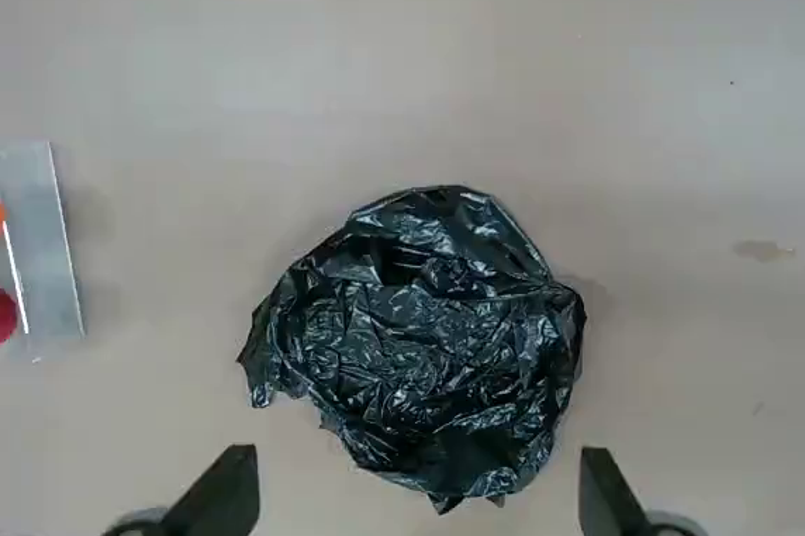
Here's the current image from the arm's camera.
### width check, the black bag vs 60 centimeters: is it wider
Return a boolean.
False

